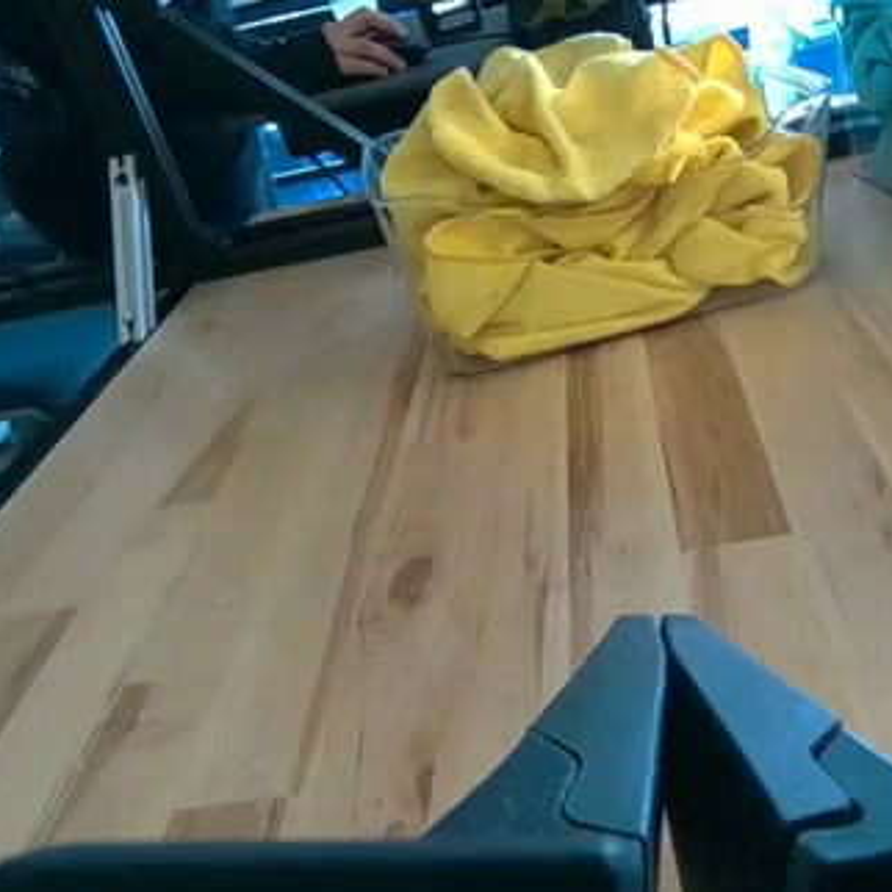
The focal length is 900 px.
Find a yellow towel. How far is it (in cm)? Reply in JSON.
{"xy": [599, 192], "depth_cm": 44.8}
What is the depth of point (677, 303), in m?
0.51
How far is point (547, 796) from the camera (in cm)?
6.3
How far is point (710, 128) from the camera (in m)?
0.49
